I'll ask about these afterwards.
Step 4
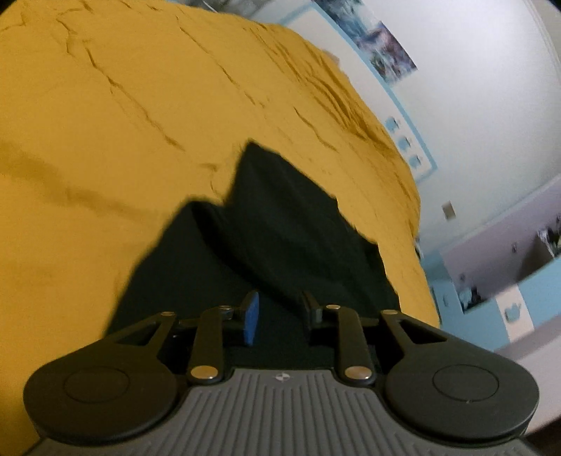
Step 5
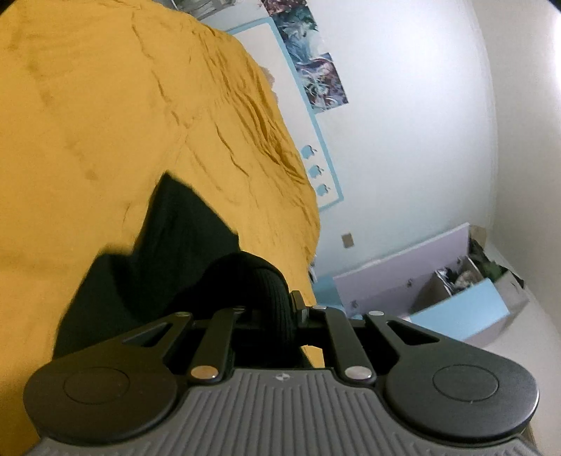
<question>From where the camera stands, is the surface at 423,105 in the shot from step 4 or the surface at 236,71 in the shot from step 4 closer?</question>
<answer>That's the surface at 236,71 in the shot from step 4.</answer>
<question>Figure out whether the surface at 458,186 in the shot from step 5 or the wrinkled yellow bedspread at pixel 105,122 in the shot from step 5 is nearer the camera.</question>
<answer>The wrinkled yellow bedspread at pixel 105,122 in the shot from step 5 is closest.</answer>
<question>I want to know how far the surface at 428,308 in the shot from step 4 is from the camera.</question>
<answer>Its depth is about 96.9 centimetres.</answer>
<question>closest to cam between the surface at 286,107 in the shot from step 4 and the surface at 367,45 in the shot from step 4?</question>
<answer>That would be the surface at 286,107 in the shot from step 4.</answer>
